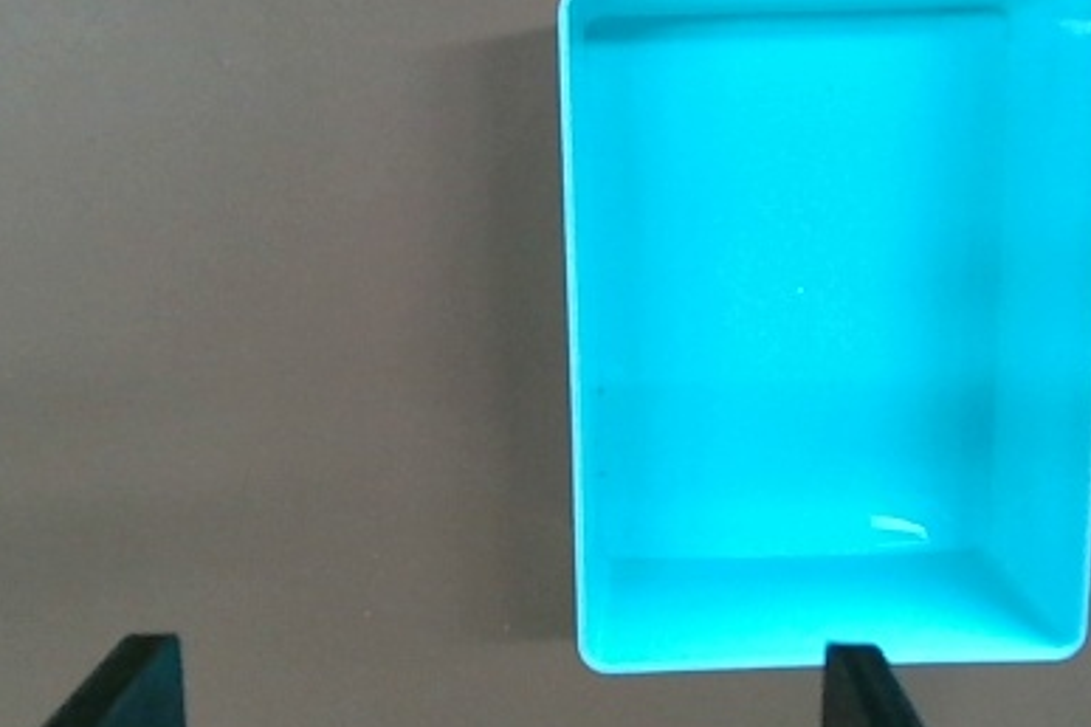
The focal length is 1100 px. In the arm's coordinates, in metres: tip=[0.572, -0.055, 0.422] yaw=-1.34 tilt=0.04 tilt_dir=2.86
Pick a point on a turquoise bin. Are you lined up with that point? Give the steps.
Turquoise bin: pixel (838, 178)
Where the gripper would land: (565, 299)
Gap right in the image ≈ 0.141 m
Gap up in the image ≈ 0.045 m
Image right, in the arm's axes = (cos(yaw), sin(yaw)) = (cos(-1.34), sin(-1.34)) = (0.229, -0.973)
Image up, in the arm's axes = (-sin(yaw), cos(yaw)) = (0.973, 0.229)
Move = gap right · image right + gap up · image up = 0.141 · (0.229, -0.973) + 0.045 · (0.973, 0.229) = (0.076, -0.127) m
New position = tip + move = (0.572, -0.055) + (0.076, -0.127) = (0.648, -0.182) m
Length of the move = √(0.076² + (-0.127)²) = 0.148 m
Lined up (within 0.02 m)? 0.148 ≥ 0.02, so no
